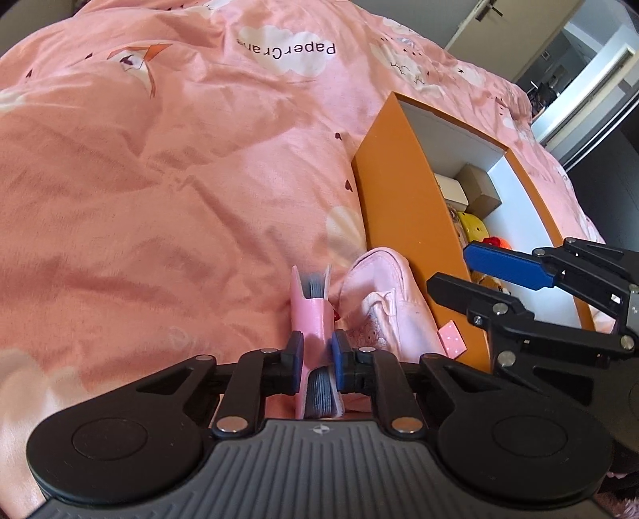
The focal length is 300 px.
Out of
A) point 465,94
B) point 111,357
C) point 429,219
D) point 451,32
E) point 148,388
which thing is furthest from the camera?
point 451,32

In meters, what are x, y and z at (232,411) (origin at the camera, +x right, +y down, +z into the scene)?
(-0.021, 0.035, 0.064)

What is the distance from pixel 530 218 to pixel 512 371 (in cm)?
33.6

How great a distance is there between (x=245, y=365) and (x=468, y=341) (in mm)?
139

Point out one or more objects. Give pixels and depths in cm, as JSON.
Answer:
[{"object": "orange box", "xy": [395, 187], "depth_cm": 26.6}, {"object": "pink quilt", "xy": [179, 179], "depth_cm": 24.0}]

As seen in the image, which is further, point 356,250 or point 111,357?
point 356,250

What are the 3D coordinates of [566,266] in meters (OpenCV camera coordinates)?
(0.130, 0.000, 0.117)

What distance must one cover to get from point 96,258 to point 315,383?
0.139 m

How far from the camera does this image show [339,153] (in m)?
0.335

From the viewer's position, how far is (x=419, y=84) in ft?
1.898

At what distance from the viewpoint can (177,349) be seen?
0.154 metres

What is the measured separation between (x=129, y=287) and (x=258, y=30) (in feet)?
1.541

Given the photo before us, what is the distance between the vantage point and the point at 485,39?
1472mm

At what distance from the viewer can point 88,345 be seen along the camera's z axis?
108 millimetres

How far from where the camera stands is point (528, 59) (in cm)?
157.1

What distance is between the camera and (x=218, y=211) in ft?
0.785

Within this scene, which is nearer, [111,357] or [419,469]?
[419,469]

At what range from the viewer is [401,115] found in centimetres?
26.1
